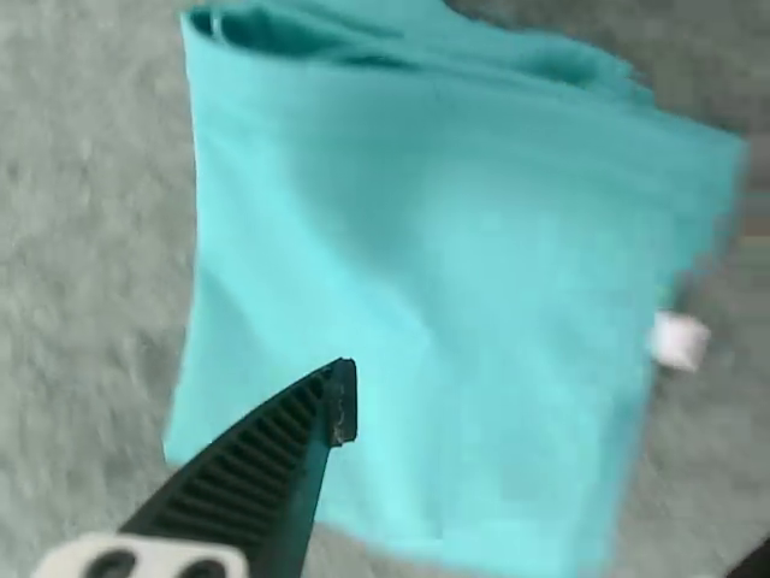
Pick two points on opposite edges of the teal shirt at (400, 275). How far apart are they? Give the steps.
Real size ≈ 17.1 cm
Edge pixels: (198, 232), (705, 340)
Size in pixels = √((705 - 198)² + (340 - 232)²) = 518 px
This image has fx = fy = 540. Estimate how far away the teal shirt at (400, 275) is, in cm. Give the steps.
Distance = focal length × real size / size in pixels = 540 × 17.1 / 518 = 17.8 cm
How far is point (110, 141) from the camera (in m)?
0.187
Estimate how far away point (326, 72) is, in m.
0.162
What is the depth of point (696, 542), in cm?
18.9
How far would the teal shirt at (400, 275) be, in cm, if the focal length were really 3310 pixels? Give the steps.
Distance = focal length × real size / size in pixels = 3310 × 17.1 / 518 = 109.3 cm
